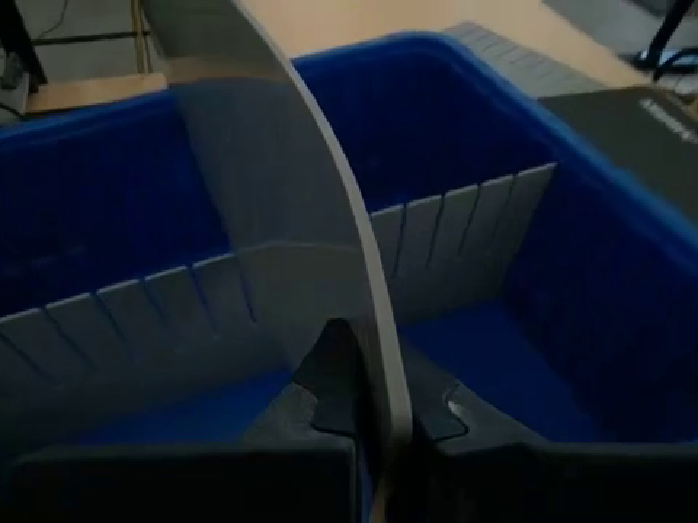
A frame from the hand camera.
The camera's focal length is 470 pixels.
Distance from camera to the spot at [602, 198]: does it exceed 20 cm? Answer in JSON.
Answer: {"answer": true}
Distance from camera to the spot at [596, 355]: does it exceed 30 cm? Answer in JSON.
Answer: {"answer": true}
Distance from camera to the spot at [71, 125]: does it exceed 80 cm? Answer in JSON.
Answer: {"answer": false}
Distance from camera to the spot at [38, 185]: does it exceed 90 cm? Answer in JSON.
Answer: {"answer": false}
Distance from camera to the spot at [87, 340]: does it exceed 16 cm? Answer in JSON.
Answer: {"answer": true}
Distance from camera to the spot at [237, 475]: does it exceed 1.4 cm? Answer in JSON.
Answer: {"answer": true}
